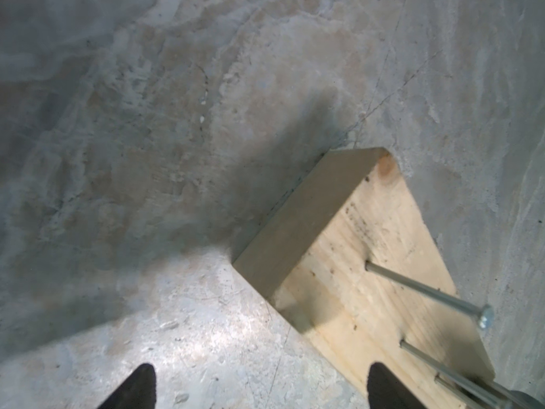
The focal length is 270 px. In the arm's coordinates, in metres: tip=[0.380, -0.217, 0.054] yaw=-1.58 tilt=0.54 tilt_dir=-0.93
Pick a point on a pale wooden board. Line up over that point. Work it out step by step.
Pale wooden board: pixel (349, 219)
Going straight down, the gripper lands at: (223, 315)
Gap right in the picture ≈ 0.046 m
Gap up in the picture ≈ 0.047 m
Picture right, in the arm's axes = (cos(yaw), sin(yaw)) = (cos(-1.58), sin(-1.58)) = (-0.009, -1.000)
Picture up, in the arm's axes = (-sin(yaw), cos(yaw)) = (1.000, -0.009)
Move = gap right × picture right + gap up × picture up = 0.046 × (-0.009, -1.000) + 0.047 × (1.000, -0.009) = (0.047, -0.046) m
Target = tip + move = (0.380, -0.217) + (0.047, -0.046) = (0.427, -0.263) m
Distance to move = √(0.047² + (-0.046)²) = 0.066 m
Already lined up (within 0.02 m)? 0.066 ≥ 0.02, so no
